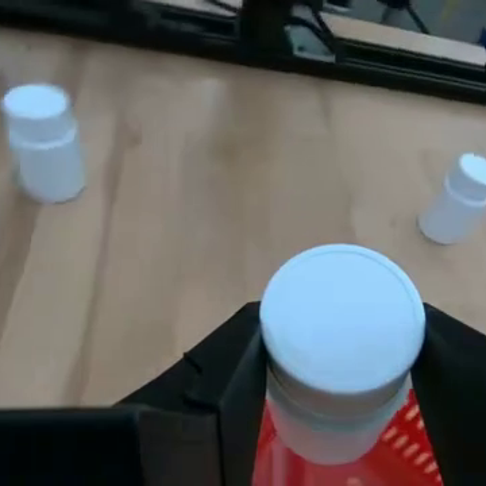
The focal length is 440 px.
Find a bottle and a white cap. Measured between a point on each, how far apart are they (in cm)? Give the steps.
Bottle: at (450, 218), depth ≈ 34.8 cm
White cap: at (474, 177), depth ≈ 32.7 cm
Offset in the image plane ≈ 3.1 cm
Depth offset = 34.8 - 32.7 = 2.1 cm
Total distance = √(offset in the image plane² + depth offset²) = √(3.1² + 2.1²) = 3.7 cm
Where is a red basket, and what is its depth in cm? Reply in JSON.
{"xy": [396, 463], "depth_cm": 23.8}
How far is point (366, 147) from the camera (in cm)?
43.0
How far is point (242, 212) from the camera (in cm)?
33.7
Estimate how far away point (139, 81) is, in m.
0.413
